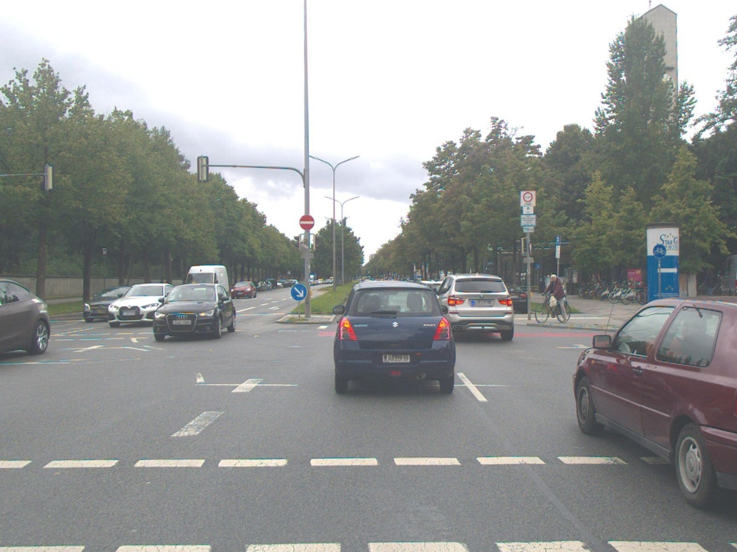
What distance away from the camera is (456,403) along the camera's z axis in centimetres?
948

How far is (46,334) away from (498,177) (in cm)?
3581

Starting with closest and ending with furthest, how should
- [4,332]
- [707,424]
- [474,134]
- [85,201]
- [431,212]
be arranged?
[707,424], [4,332], [85,201], [474,134], [431,212]

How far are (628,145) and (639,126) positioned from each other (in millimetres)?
1585

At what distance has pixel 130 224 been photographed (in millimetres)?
47946

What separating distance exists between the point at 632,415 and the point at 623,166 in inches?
2285

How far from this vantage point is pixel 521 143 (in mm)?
43096

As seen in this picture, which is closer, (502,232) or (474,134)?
(502,232)

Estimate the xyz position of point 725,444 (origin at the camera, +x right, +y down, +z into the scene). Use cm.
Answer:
(224, 101, 473)

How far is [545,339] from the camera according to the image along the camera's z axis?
19373 millimetres

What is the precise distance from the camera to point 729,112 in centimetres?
6746

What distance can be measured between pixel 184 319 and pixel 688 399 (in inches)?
613

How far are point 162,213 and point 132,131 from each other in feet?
21.4

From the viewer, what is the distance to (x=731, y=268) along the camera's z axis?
113 ft

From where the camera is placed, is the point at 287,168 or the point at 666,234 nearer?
the point at 287,168

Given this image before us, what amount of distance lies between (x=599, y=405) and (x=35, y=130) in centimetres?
4125

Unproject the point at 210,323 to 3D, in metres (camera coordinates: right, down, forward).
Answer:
(-4.05, 1.16, 19.57)

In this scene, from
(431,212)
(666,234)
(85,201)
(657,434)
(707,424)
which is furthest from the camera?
(431,212)

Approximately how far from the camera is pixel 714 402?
4880mm

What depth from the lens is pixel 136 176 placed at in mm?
49063

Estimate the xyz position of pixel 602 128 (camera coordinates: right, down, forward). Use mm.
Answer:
(19595, -11780, 63278)

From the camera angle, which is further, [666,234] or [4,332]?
[666,234]

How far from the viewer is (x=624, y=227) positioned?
1744 inches
